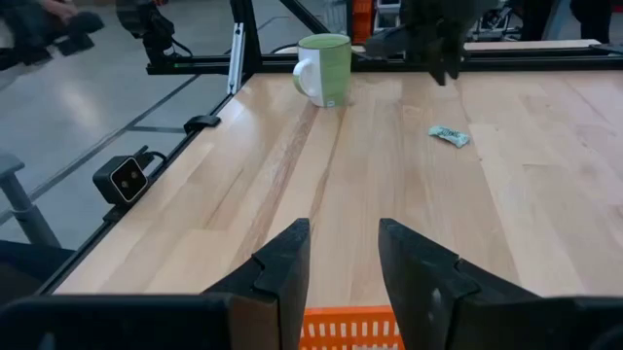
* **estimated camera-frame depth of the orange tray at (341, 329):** 0.205 meters
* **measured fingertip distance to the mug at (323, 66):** 0.426 meters
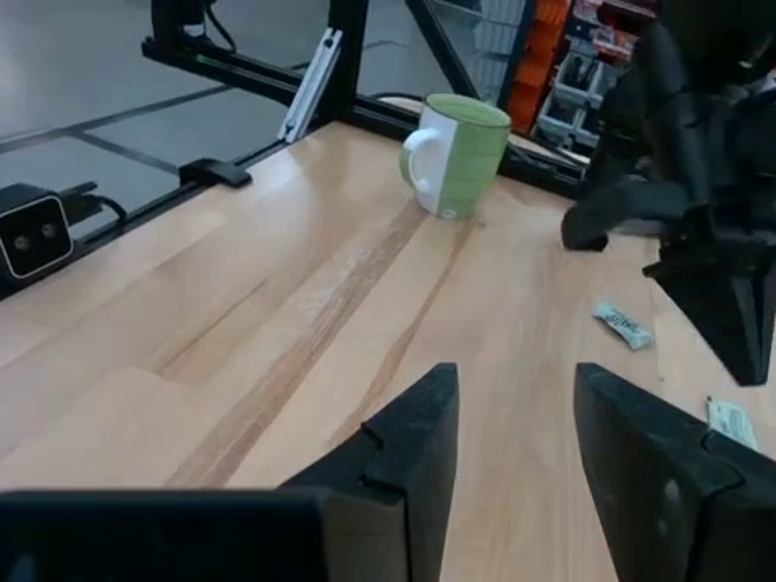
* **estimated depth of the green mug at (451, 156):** 0.480 meters
